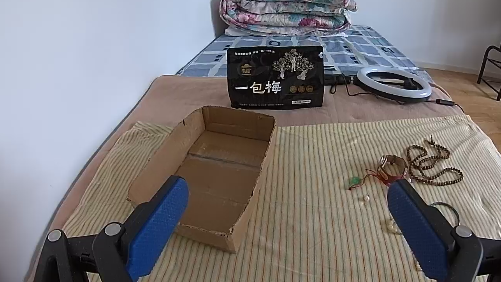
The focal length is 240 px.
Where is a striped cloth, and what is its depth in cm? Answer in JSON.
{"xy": [322, 270], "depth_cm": 25.9}
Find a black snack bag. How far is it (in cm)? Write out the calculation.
Location: (264, 76)
Opposite edges: (227, 78), (323, 76)
Span in pixels = sqrt((323 - 227)**2 + (78 - 76)**2) = 96 px
Physical span ~ 23.6 cm
Distance from the camera = focal length * physical span / span in pixels = 240 * 23.6 / 96 = 59.0 cm
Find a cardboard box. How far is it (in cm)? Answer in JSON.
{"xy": [221, 148], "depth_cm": 45.2}
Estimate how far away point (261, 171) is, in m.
0.336
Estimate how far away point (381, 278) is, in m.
0.240
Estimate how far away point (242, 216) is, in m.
0.272
